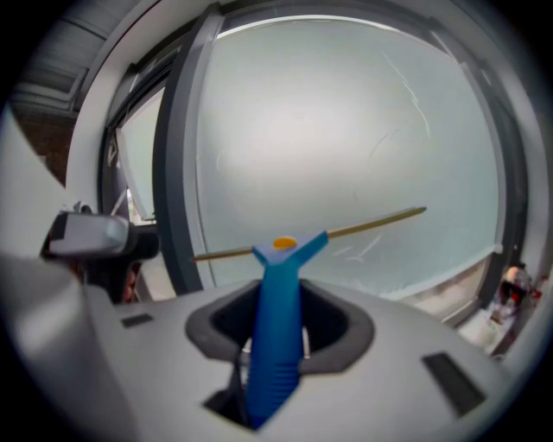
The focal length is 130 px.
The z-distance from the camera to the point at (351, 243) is 33.1 centimeters.
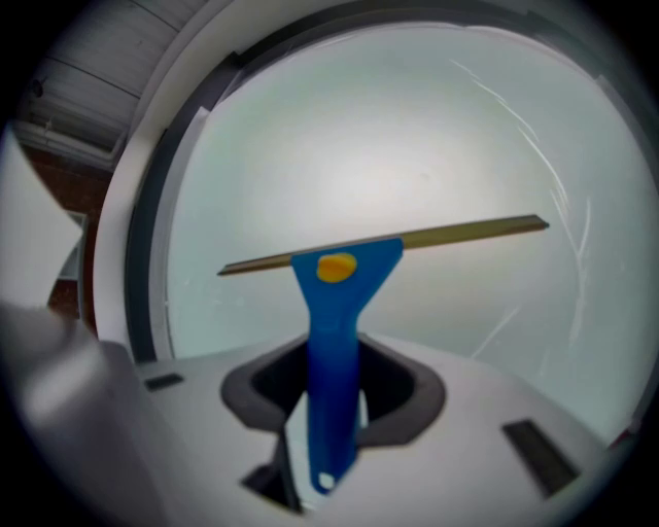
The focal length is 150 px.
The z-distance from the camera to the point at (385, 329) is 11.8 centimeters.
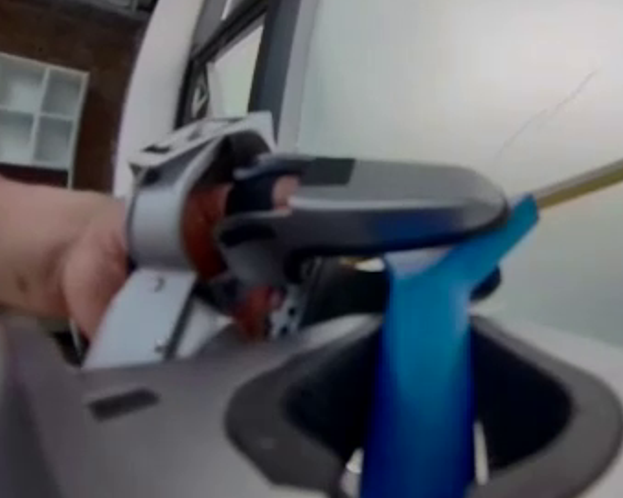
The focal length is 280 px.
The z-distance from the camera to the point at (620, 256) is 21.2 centimeters.
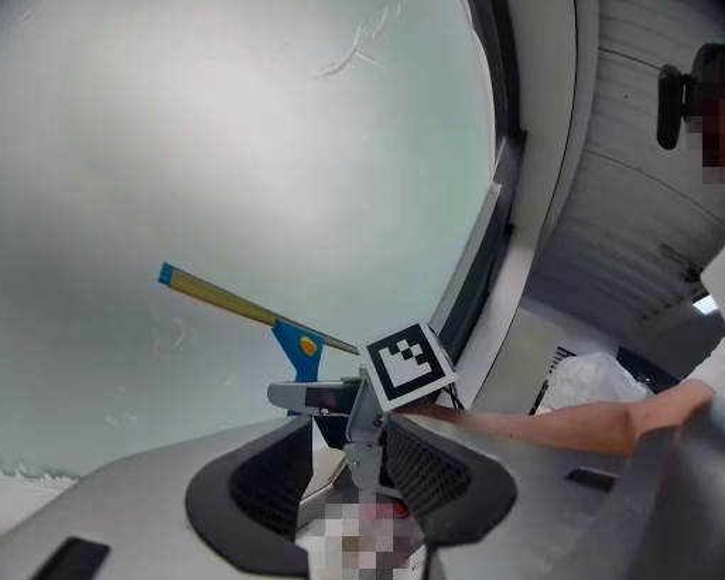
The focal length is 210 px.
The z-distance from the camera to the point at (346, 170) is 25.6 centimeters.
